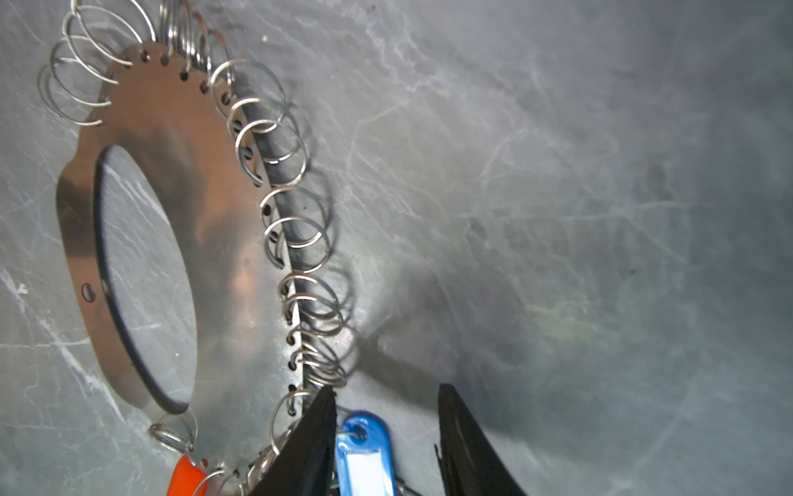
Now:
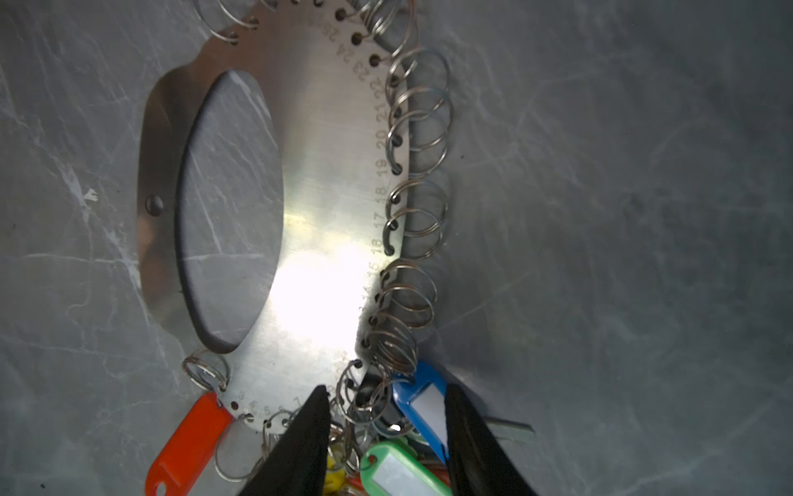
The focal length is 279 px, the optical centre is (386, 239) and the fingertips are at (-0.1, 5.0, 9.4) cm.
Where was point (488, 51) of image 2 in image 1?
[305, 102]
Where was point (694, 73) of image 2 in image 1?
[502, 84]
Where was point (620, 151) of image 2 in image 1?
[448, 177]
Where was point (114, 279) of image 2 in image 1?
[53, 360]
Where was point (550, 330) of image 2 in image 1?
[425, 369]
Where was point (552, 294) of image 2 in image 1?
[417, 332]
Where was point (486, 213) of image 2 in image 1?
[338, 258]
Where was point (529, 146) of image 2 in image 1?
[362, 187]
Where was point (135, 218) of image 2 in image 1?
[70, 305]
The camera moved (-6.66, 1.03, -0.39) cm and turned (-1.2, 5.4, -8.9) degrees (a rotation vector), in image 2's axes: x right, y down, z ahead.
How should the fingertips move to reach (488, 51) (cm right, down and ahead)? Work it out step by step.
In image 1: (305, 102)
Lens distortion: small
With the camera's turn undone = (305, 102) rotated by (1.2, -5.4, 8.9) degrees = (299, 77)
Parallax in x = 299 − 488 = -189 px
Pixels from centre = 299 − 386 = -87 px
Depth = (focal length × move right − pixels from centre × move ahead) ÷ parallax = (279 × (-6.66) − (-87) × (-0.39)) ÷ (-189) = (-1858.14 − 33.93) ÷ (-189) = -1892.07 ÷ (-189) = 10.0 cm
Right of the camera ≈ 3.7 cm
Down from the camera ≈ -6.3 cm
Offset = (right, down, depth) − fingertips = (3.7, -6.3, 10.0) − (-0.1, 5.0, 9.4) = (3.8, -11.3, 0.6) cm
If I closed now, would that point be between the fingertips? no
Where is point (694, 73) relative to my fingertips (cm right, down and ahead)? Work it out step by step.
In image 1: (502, 84)
Lens distortion: small
With the camera's turn undone = (502, 84) rotated by (1.2, -5.4, 8.9) degrees = (495, 100)
Parallax in x = 495 − 694 = -199 px
Pixels from centre = 495 − 386 = 109 px
Depth = (focal length × move right − pixels from centre × move ahead) ÷ parallax = (279 × (-6.66) − 109 × (-0.39)) ÷ (-199) = (-1858.14 − (-42.51)) ÷ (-199) = -1815.63 ÷ (-199) = 9.1 cm
Right of the camera ≈ 10.0 cm
Down from the camera ≈ -5.1 cm
Offset = (right, down, depth) − fingertips = (10.0, -5.1, 9.1) − (-0.1, 5.0, 9.4) = (10.1, -10.1, -0.3) cm
If I closed now, would that point be between the fingertips? no
